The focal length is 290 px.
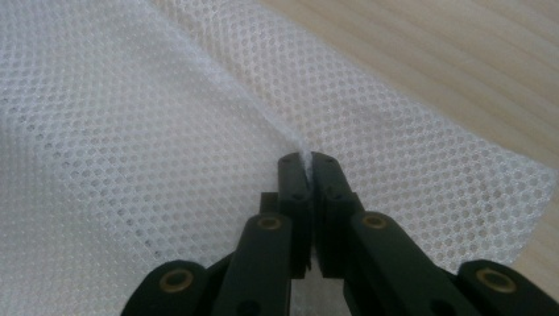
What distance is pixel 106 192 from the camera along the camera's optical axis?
4.14 inches

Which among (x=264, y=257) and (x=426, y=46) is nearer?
(x=264, y=257)

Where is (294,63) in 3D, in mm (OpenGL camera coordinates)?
(7, 42, -127)

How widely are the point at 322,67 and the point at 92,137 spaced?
99 millimetres

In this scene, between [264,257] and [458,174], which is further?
[458,174]

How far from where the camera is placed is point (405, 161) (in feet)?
0.32

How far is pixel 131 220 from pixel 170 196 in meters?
0.02

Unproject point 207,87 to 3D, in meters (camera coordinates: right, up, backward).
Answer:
(-0.028, 0.028, -0.114)

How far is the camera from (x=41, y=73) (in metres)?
0.12

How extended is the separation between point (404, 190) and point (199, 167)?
2.90 inches

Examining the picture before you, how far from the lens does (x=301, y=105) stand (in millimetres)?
110

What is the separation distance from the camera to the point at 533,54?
12.0 centimetres

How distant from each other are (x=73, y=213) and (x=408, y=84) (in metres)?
0.14

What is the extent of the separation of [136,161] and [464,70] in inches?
5.49

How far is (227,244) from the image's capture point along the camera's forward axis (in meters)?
0.10

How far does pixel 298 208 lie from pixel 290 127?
0.04 metres

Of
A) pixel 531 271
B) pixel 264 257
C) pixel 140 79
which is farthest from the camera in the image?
pixel 140 79

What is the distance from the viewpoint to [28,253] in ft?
0.35

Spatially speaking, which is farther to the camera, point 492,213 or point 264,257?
point 492,213

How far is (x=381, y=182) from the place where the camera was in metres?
0.10

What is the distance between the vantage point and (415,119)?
0.328ft

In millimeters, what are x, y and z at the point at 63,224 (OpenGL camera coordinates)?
(-81, -25, -107)

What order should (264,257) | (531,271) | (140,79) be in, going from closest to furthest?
(264,257)
(531,271)
(140,79)
